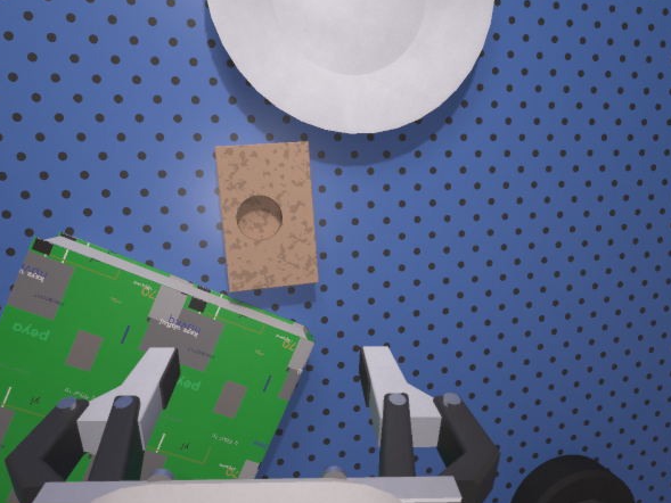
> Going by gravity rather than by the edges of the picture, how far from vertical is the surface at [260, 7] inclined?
roughly 63°
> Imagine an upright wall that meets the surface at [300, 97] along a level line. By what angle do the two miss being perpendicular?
roughly 21°
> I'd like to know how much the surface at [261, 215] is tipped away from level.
roughly 0°
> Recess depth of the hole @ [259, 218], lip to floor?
roughly 0.9 centimetres
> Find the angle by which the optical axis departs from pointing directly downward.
roughly 15°
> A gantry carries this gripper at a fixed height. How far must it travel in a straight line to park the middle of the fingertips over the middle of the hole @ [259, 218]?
roughly 4.4 centimetres
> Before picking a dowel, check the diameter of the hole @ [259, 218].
roughly 2.5 centimetres
